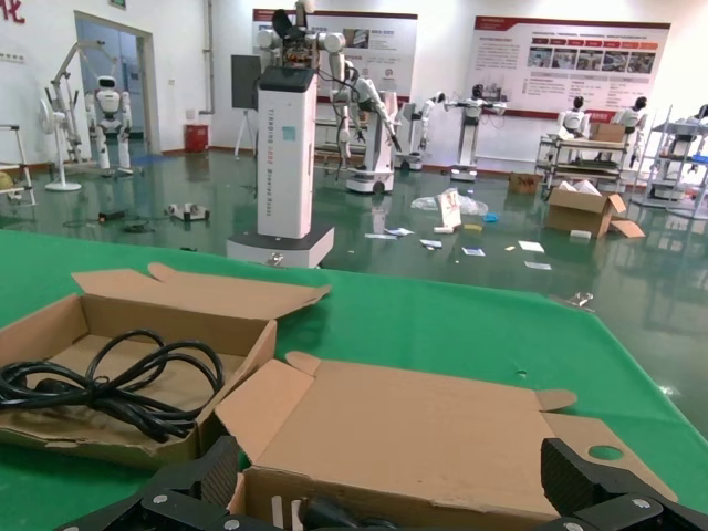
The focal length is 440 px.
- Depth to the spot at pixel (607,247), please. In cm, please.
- 408.6 cm
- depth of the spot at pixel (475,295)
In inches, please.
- 29.2 in
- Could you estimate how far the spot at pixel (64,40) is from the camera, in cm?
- 492.4 cm
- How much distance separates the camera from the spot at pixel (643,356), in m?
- 2.201 m
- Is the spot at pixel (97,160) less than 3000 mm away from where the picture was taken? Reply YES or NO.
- NO
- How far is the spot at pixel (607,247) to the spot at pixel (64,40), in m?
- 6.286 m
